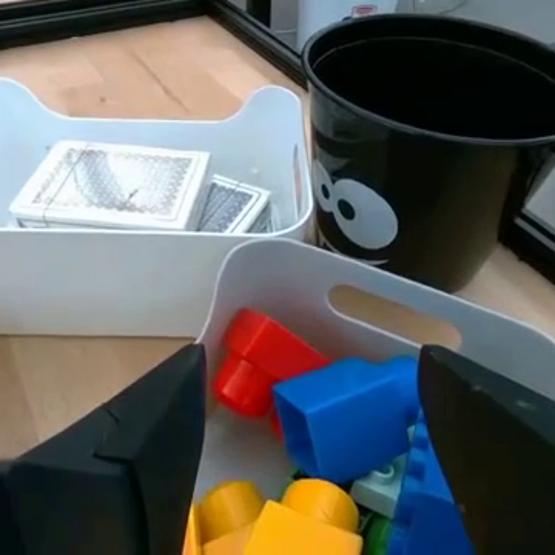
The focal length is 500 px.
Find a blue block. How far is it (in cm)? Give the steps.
Location: (347, 406)
Opposite edges: (339, 361), (368, 471)
Span in the image = √((368 − 339)² + (471 − 361)²) = 114 px
Real span ≈ 4.1 cm
Distance from the camera = focal length × real span ÷ span in the image = 500 × 4.1 ÷ 114 = 18.0 cm
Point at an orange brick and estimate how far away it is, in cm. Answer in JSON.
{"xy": [289, 532], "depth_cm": 14.1}
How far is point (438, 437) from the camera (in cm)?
9.6
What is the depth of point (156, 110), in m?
0.434
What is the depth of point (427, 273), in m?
0.273
